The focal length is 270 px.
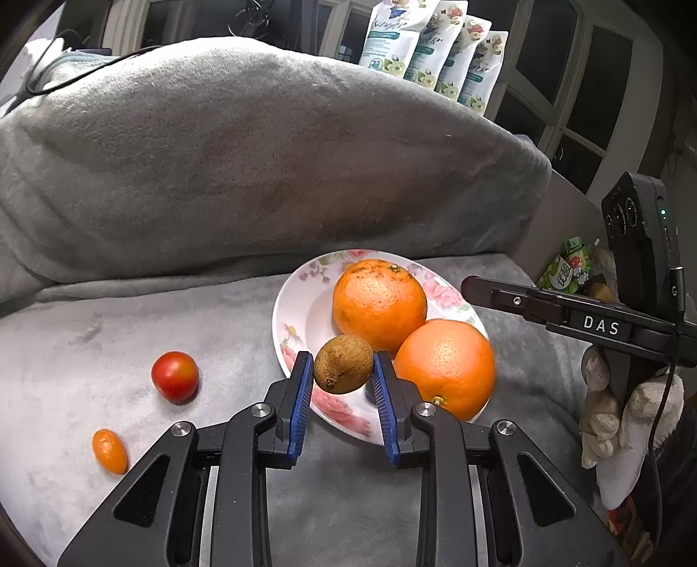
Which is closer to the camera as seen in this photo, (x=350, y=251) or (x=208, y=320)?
(x=208, y=320)

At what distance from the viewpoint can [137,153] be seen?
0.384ft

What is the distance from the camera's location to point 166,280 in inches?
8.02

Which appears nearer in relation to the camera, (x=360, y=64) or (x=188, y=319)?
(x=188, y=319)

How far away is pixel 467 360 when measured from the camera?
123mm

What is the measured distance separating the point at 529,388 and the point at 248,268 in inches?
11.81

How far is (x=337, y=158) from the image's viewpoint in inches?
7.30

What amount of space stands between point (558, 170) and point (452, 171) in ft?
6.45

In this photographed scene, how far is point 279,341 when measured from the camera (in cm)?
16.1

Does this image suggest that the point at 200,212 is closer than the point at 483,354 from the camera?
No

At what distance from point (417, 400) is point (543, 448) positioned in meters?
0.20

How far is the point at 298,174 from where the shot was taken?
0.18m

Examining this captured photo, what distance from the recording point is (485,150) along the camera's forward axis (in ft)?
0.79

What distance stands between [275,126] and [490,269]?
341 mm

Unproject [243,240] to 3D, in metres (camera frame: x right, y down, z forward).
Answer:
(-0.082, -0.040, 0.206)

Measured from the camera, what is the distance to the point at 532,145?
300 mm

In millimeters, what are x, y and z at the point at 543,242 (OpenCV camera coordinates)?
(475, -111, 499)
